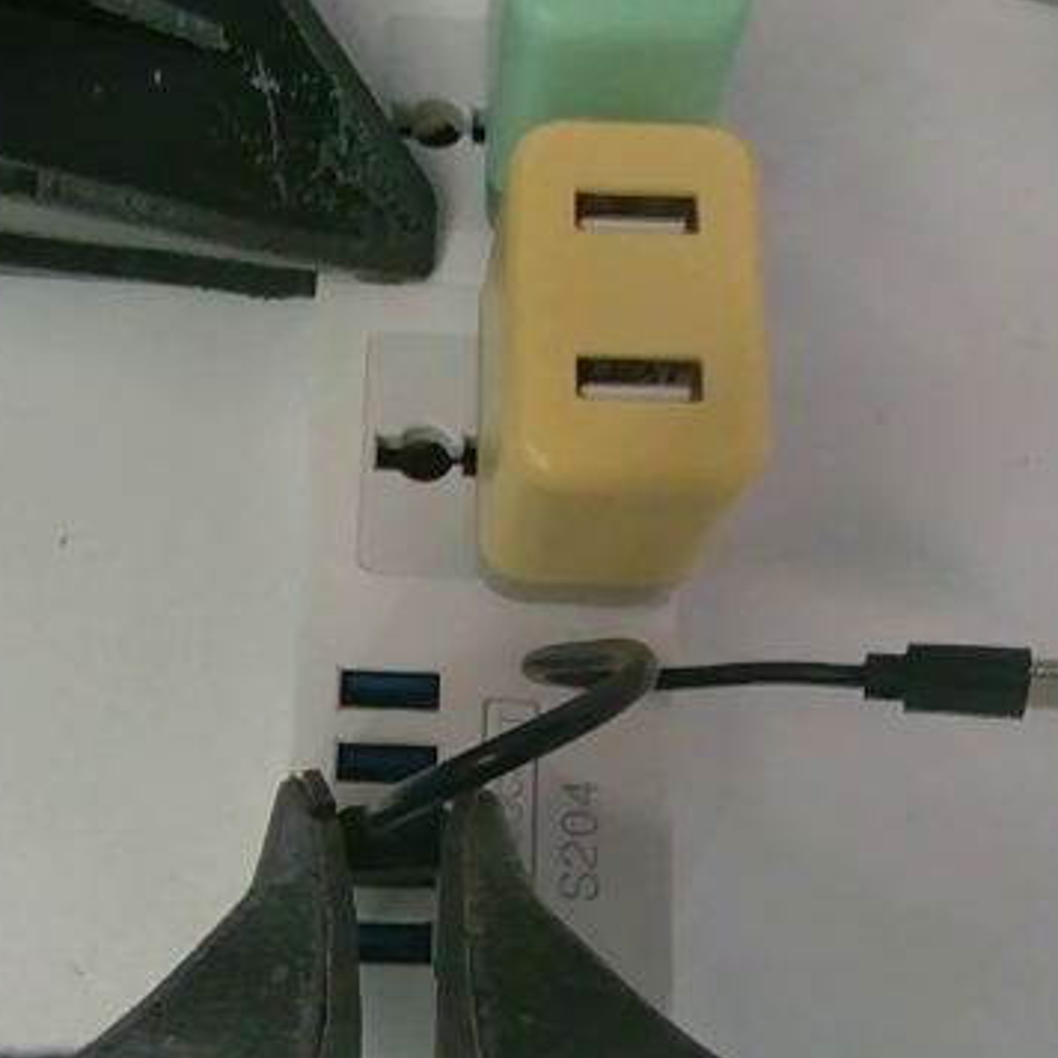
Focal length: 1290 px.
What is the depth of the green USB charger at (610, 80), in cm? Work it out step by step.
True size: about 2.5 cm
Edges: (494, 80), (726, 80)
Apparent size = 726 - 494 = 232 px
Depth = focal length * true size / apparent size = 1290 * 2.5 / 232 = 13.9 cm
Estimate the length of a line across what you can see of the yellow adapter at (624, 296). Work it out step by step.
True size: about 5.0 cm
Edges: (624, 123), (624, 592)
Apparent size = 592 - 123 = 469 px
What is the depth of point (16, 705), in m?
0.190
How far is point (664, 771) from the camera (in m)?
0.180
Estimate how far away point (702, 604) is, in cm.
19.7
